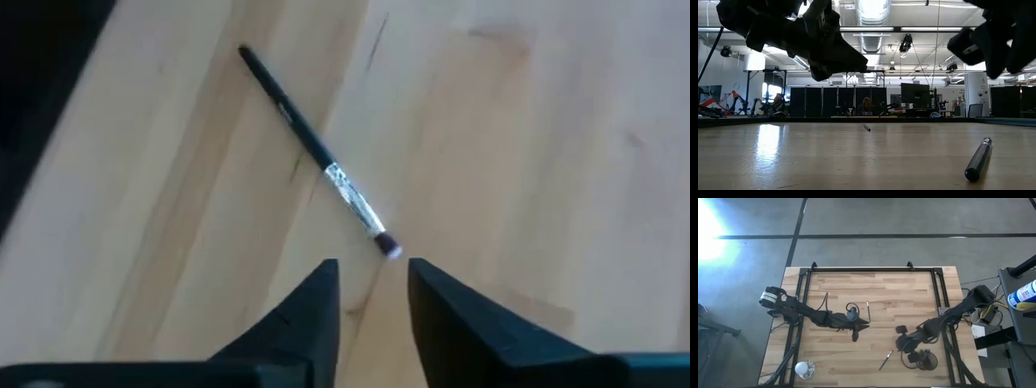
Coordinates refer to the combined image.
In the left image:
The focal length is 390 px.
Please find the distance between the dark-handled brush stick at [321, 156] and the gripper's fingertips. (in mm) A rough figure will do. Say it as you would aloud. ninety-seven millimetres
